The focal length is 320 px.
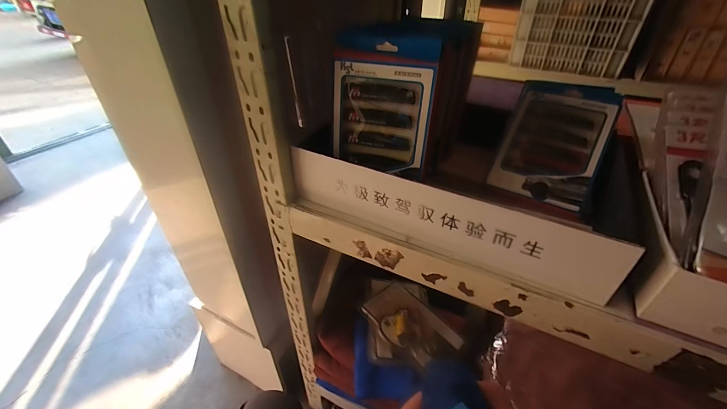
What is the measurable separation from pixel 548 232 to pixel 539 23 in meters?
1.01

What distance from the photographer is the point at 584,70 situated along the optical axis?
102.6cm

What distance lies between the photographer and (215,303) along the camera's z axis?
3.367ft

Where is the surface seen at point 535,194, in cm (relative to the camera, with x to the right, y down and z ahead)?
(23.8, -1.3, 44.7)

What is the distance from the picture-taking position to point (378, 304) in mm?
659

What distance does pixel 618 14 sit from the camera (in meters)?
0.92

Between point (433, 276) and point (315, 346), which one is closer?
point (433, 276)

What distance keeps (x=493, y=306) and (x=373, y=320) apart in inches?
12.68

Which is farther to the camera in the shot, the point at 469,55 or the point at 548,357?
the point at 548,357

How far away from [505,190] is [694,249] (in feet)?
0.68

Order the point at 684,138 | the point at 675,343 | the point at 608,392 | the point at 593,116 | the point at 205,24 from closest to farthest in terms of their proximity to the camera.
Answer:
1. the point at 675,343
2. the point at 684,138
3. the point at 205,24
4. the point at 593,116
5. the point at 608,392

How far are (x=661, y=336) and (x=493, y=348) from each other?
1.504 ft

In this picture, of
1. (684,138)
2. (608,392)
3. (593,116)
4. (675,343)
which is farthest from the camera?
(608,392)

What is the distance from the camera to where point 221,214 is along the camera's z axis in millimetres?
538

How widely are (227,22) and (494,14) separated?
1135 mm

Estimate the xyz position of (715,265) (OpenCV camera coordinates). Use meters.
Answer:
(0.300, 0.052, 0.275)

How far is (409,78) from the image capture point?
37.8 centimetres

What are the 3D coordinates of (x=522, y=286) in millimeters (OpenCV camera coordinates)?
(168, 87, 342)

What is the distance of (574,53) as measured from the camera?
3.345 feet

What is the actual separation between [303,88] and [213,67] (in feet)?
0.41

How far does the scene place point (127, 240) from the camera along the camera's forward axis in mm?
1472

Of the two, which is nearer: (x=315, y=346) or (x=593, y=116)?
(x=593, y=116)

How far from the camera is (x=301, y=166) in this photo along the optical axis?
17.37 inches
